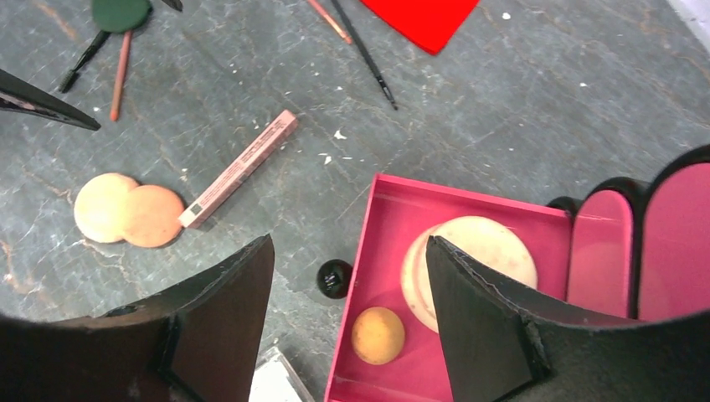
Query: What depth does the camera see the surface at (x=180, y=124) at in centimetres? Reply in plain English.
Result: Somewhere near 33.0 centimeters.
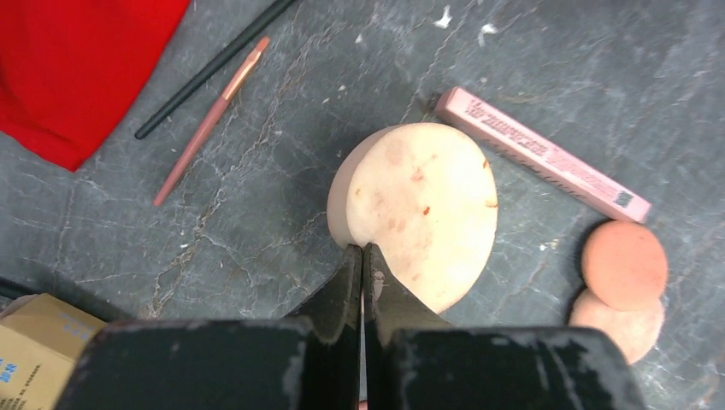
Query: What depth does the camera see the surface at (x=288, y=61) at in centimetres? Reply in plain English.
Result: Somewhere near 19.0 centimeters.
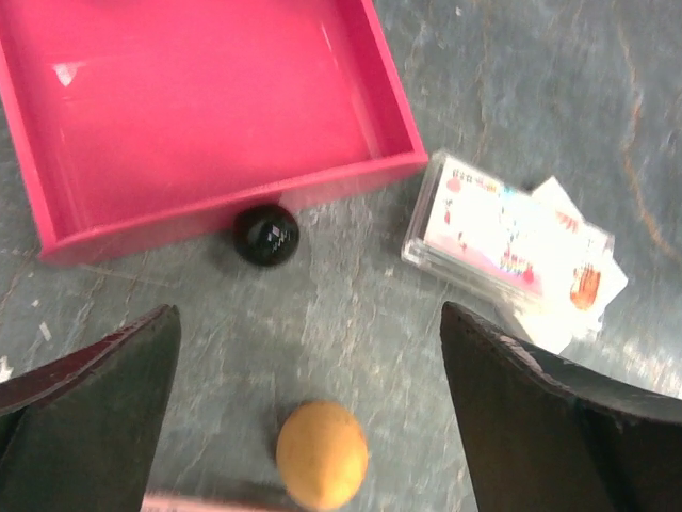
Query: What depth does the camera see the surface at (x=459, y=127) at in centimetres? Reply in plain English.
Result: Somewhere near 28.9 centimeters.
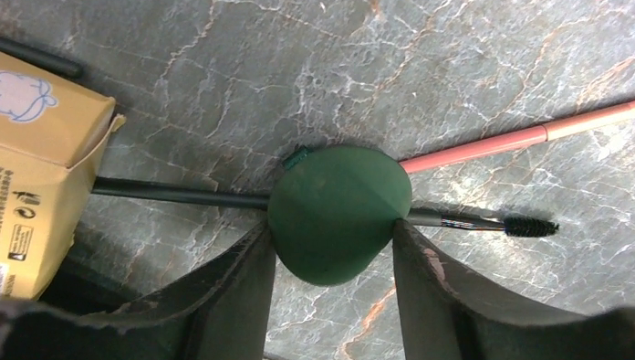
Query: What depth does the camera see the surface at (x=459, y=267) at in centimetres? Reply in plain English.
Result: Somewhere near 9.4 centimeters.
